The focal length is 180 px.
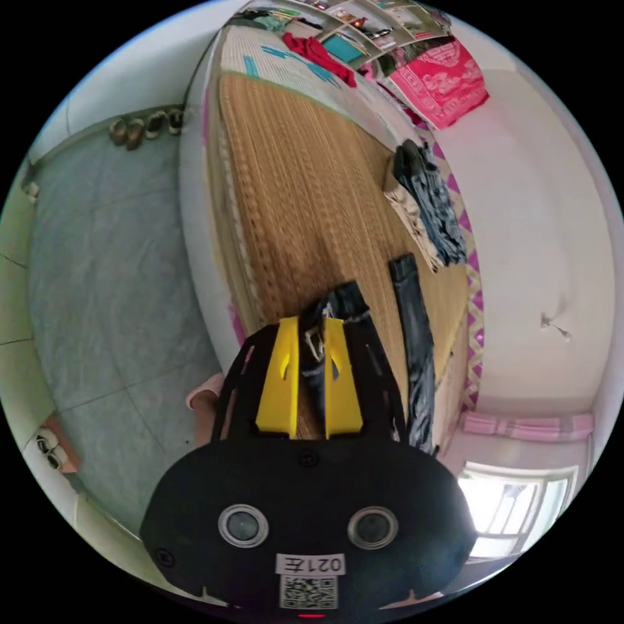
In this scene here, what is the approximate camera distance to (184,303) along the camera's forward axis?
41.05 inches

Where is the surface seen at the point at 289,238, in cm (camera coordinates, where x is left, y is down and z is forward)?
(4.1, -13.3, 29.3)

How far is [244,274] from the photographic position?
0.25 meters

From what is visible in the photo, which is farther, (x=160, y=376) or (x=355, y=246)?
(x=160, y=376)

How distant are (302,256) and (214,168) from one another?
0.733 ft

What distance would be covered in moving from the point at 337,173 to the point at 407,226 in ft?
1.35

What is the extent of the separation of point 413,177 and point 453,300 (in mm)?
1176

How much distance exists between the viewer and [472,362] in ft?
7.77

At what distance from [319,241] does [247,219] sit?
148 mm

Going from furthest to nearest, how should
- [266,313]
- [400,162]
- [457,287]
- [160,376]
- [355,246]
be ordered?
[457,287] → [160,376] → [400,162] → [355,246] → [266,313]

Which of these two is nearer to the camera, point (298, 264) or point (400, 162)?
point (298, 264)

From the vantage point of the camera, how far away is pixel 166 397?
0.94 meters

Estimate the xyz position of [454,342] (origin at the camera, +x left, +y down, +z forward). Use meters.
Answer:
(-1.184, 0.216, 1.268)

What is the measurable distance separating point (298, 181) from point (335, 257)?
175mm

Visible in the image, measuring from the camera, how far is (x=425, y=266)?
2.505 ft

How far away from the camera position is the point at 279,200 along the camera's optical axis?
0.28 metres

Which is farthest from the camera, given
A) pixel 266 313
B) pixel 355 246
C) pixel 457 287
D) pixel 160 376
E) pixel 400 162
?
pixel 457 287

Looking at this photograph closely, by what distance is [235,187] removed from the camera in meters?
0.23

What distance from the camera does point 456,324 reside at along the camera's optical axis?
53.22 inches

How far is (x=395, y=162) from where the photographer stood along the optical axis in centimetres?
56.0

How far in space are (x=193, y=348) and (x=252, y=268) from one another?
1156 mm

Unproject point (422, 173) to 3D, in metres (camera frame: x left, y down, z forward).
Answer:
(-0.382, -0.500, 0.451)

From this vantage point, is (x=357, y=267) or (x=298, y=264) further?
(x=357, y=267)
